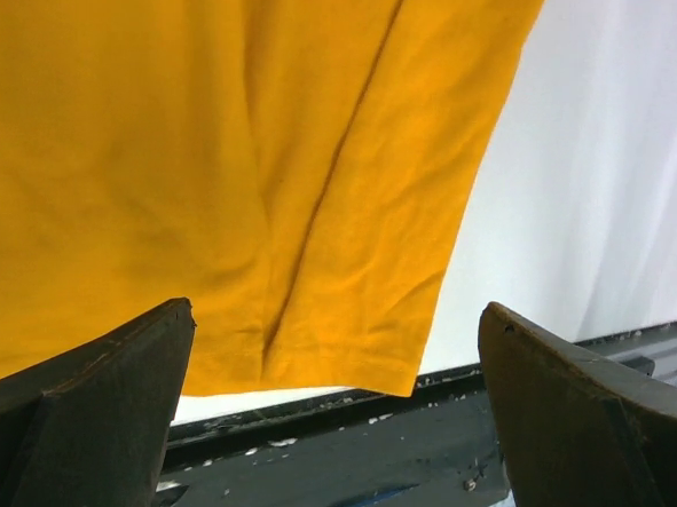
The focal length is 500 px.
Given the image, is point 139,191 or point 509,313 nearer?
point 509,313

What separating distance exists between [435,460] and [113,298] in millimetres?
251

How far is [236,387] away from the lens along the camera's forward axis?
231mm

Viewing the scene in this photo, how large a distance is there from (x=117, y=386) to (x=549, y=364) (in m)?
0.09

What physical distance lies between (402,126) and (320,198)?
0.05 metres

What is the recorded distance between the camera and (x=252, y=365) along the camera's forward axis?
9.13 inches

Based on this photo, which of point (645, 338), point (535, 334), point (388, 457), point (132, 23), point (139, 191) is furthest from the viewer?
point (645, 338)

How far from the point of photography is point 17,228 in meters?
0.16

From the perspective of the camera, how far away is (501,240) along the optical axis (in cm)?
30.7

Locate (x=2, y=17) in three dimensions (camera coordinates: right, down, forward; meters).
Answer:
(-0.100, -0.070, 0.144)

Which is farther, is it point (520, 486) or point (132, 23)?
point (132, 23)

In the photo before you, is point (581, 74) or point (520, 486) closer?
point (520, 486)

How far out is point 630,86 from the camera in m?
0.32

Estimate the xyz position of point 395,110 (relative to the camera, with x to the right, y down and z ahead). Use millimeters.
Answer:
(26, -66, 228)

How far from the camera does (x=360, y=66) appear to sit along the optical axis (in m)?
0.21

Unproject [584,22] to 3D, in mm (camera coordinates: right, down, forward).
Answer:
(140, -132, 281)

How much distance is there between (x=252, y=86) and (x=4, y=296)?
0.12 meters

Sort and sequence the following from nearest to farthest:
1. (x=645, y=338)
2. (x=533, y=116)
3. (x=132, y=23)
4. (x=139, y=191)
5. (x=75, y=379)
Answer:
(x=75, y=379), (x=132, y=23), (x=139, y=191), (x=533, y=116), (x=645, y=338)

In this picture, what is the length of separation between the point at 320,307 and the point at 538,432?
0.15m

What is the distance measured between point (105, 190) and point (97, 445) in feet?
0.35

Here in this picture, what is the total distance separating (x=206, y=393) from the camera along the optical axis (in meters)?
0.23

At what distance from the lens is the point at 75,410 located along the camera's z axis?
84mm

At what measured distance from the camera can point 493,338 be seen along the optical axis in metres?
0.14
